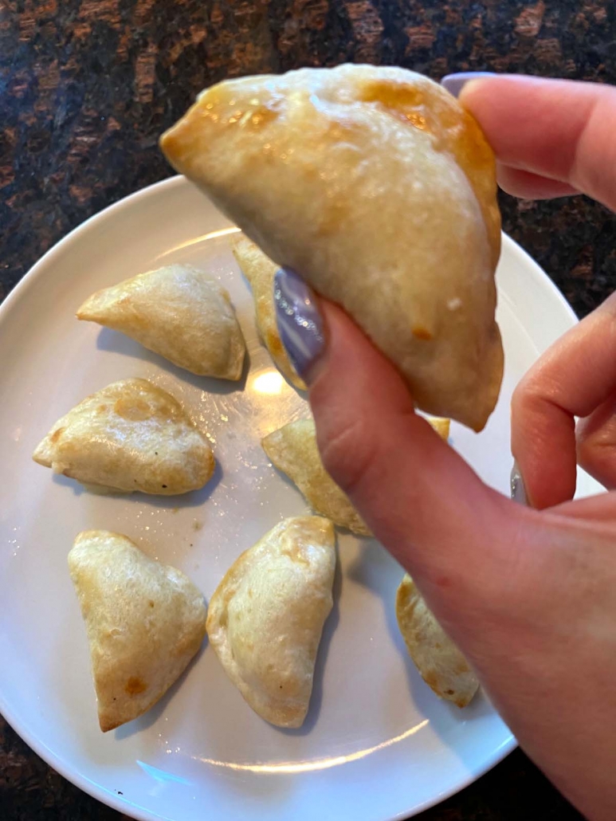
Report the depth value at the baked empanada seen at x=366, y=210.
Options: 172 mm | 251 mm | 118 mm
172 mm
